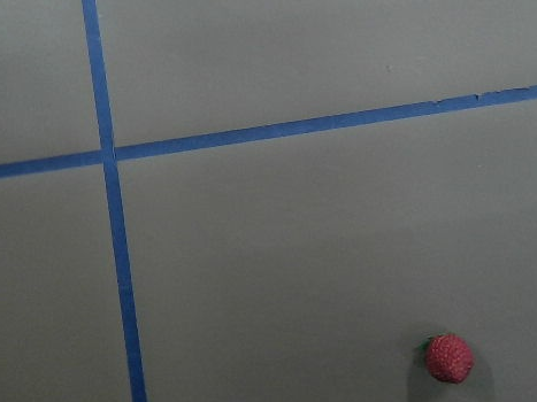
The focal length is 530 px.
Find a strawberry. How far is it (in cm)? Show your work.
Pixel: (447, 355)
Edges: (426, 363), (471, 355)
Span in the image = √((471 − 426)² + (363 − 355)²) = 46 px
True span ≈ 2.9 cm
Depth = focal length × true span ÷ span in the image = 530 × 2.9 ÷ 46 = 33.4 cm
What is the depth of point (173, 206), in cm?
37.4
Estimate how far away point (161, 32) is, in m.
0.383
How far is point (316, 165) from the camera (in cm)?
37.8
